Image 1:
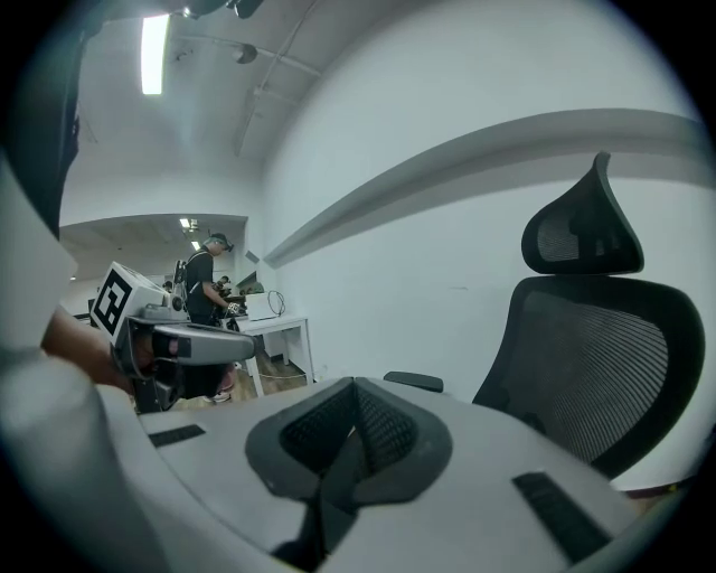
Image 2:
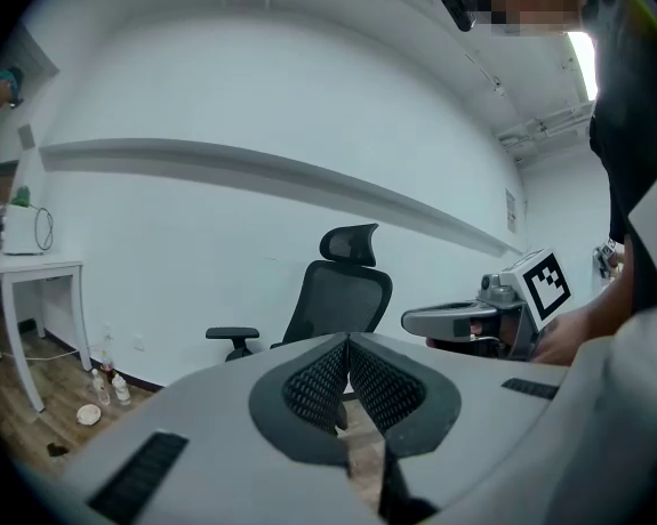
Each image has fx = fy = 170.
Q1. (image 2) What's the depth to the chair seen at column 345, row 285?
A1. 0.638 metres.

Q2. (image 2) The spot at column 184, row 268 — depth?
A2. 0.746 metres.

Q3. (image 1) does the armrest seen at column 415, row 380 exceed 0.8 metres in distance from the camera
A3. No.

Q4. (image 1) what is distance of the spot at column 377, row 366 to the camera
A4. 0.911 metres.

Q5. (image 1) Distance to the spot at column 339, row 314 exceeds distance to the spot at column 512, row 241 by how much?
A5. 0.699 metres.

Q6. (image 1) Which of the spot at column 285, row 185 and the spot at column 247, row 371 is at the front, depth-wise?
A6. The spot at column 285, row 185.

